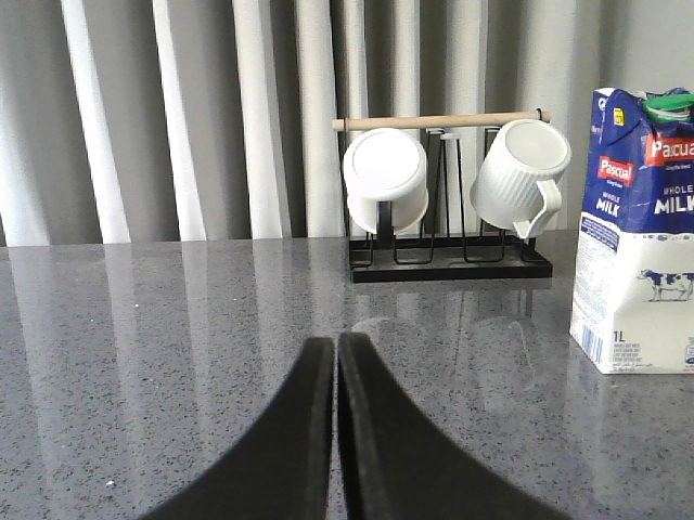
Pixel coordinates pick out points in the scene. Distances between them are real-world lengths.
What's the spatial distance between the point at <218, 77> and the point at <372, 63>? 22cm
Between the point at <235, 472> and the point at <615, 56>, how far is it? 82cm
Give me the depth of the point at <602, 302>. 39cm
